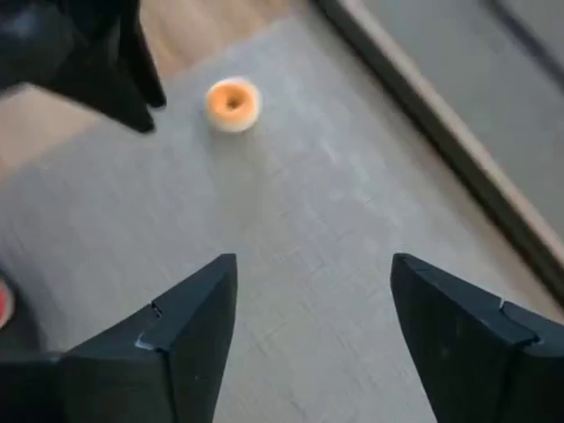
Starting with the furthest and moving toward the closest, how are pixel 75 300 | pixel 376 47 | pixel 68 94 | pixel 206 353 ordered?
pixel 376 47, pixel 75 300, pixel 68 94, pixel 206 353

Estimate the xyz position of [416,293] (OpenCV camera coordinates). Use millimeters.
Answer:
(32, 19, 91)

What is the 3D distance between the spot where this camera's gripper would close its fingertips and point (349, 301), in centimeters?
22.6

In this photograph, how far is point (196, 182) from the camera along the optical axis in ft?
1.096

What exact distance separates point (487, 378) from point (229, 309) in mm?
56

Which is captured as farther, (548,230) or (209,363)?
(548,230)

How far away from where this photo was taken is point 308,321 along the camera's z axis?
318 millimetres

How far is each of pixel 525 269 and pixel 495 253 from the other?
0.103 feet

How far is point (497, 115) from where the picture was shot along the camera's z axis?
107.7 centimetres

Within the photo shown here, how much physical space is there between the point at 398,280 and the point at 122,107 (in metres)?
0.185

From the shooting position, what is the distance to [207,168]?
0.337 meters

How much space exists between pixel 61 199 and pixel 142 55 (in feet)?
0.525

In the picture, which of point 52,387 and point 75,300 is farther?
point 75,300

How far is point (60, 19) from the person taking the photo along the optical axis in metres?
0.168

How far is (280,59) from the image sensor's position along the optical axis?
14.40 inches

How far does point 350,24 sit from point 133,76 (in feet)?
0.737

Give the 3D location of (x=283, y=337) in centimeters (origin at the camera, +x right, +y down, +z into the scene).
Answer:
(0.2, 10.3, 31.4)

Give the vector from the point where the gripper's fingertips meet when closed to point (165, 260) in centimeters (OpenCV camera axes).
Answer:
(-10.9, 2.2, 21.0)

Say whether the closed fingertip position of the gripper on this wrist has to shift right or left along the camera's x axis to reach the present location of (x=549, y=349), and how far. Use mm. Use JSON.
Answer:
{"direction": "right", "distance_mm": 29}

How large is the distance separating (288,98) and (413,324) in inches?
11.70

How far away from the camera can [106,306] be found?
0.308 metres

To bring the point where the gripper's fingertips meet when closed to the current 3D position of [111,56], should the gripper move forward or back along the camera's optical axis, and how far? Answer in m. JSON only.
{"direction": "forward", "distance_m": 0.095}

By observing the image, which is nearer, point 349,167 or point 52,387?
point 52,387

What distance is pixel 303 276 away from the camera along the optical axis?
12.78 inches

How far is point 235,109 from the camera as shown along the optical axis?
330 millimetres

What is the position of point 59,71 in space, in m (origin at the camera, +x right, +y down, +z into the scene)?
(-0.108, -0.068, 0.187)

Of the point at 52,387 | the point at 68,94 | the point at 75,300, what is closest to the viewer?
the point at 52,387
